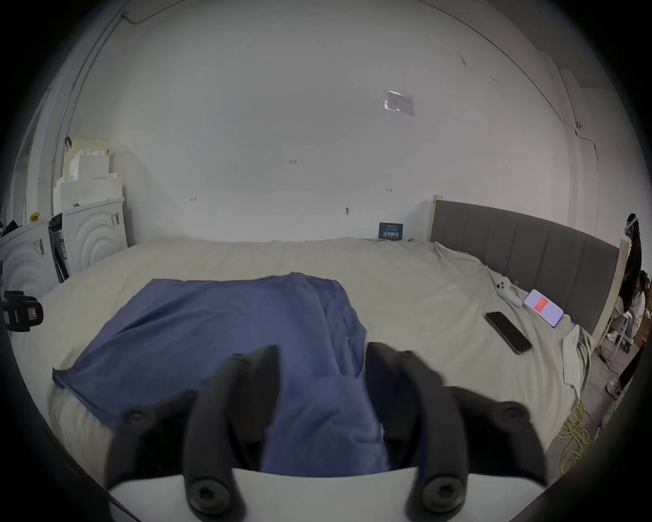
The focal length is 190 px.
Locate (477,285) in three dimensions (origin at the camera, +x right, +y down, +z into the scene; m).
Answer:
(0.540, 0.083, 0.550)

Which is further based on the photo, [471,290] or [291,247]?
[291,247]

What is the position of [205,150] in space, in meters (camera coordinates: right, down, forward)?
(-0.731, -0.674, 0.899)

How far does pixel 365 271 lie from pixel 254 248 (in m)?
0.541

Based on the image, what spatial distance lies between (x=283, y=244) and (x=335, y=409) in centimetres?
85.4

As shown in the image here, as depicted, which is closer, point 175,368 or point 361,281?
point 175,368

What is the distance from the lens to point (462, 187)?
118.2 cm

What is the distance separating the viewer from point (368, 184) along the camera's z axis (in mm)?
1109

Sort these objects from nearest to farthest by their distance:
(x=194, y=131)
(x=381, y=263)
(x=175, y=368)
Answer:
(x=175, y=368), (x=381, y=263), (x=194, y=131)

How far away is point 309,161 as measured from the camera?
40.24 inches

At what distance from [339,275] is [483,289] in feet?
1.683

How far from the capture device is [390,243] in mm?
1051

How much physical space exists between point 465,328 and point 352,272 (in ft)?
1.298

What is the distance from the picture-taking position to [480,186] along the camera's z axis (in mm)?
1197

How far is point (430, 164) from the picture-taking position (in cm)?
110.3

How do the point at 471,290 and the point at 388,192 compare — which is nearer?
the point at 471,290

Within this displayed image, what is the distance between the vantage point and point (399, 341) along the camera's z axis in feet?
1.141

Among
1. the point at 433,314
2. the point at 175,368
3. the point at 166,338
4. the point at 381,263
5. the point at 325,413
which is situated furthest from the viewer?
the point at 381,263

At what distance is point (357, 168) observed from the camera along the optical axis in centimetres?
106.9

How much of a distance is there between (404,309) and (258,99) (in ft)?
4.275

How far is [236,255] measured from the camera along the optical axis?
0.778m

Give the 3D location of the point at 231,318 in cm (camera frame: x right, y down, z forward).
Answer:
(-20.1, 12.0, 36.6)

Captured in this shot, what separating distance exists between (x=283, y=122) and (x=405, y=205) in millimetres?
928
